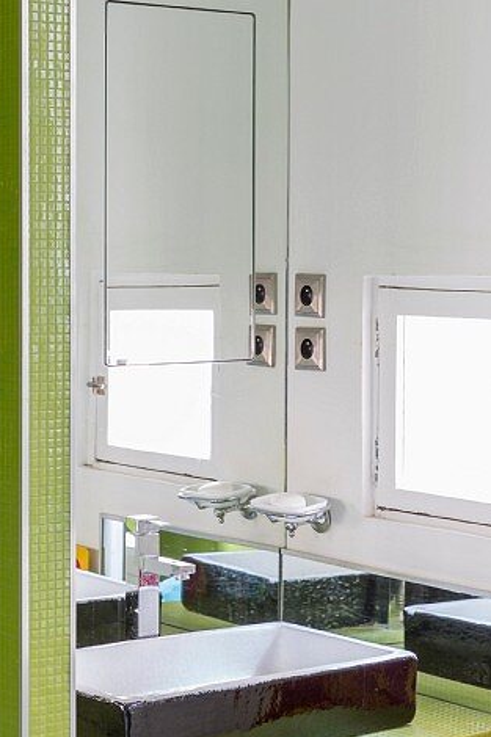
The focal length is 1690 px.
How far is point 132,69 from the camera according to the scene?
3143 mm

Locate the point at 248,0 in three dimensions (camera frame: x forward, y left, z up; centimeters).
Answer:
(337, -1, 74)

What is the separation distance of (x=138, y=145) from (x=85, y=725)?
3.47ft

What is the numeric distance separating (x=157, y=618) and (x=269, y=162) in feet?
3.09

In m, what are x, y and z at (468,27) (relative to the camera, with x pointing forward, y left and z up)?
(3.14, -0.42, 0.64)

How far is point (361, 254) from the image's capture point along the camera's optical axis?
131 inches

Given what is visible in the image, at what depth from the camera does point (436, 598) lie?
10.7 ft

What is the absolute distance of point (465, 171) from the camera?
10.3 feet

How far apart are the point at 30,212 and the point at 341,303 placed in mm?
988

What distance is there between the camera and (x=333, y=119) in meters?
3.39

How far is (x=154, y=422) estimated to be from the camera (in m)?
3.20

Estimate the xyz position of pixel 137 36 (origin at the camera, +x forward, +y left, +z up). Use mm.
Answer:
(3139, 203, 624)

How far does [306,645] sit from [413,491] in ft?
1.29

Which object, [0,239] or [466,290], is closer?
[0,239]

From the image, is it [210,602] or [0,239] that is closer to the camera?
[0,239]

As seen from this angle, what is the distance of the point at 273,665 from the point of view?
346cm

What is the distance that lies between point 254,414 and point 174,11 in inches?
32.6

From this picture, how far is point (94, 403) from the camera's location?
3087mm

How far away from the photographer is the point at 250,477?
3.46m

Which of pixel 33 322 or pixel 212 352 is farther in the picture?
pixel 212 352

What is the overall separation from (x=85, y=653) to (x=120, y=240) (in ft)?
2.50
